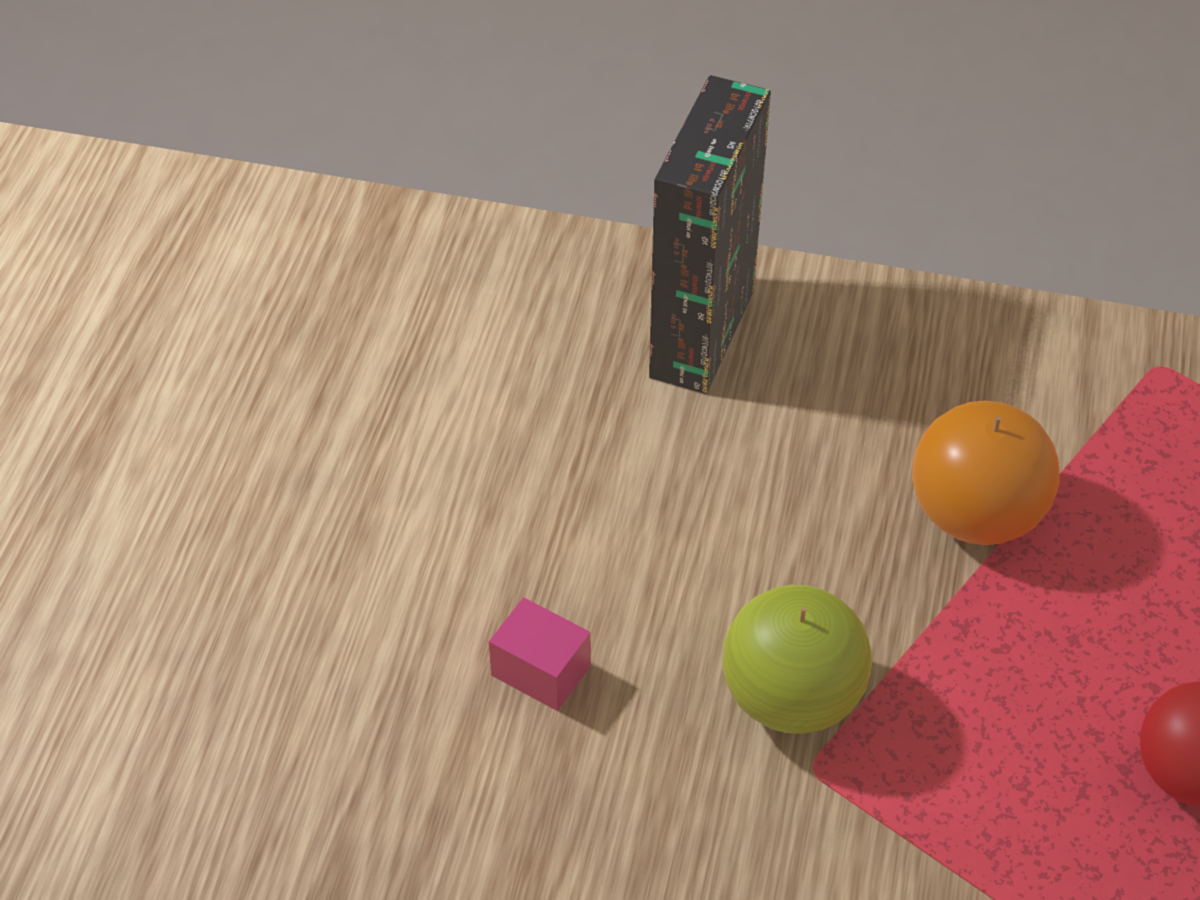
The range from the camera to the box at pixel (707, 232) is 43.4 inches.
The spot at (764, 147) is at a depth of 45.7 inches.
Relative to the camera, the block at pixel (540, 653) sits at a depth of 41.4 inches.
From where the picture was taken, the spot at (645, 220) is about 101.2 inches away.
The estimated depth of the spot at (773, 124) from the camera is 105.6 inches.
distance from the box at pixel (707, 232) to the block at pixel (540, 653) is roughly 9.7 inches
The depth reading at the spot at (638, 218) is 101.3 inches.
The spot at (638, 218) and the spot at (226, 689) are 61.9 inches apart.
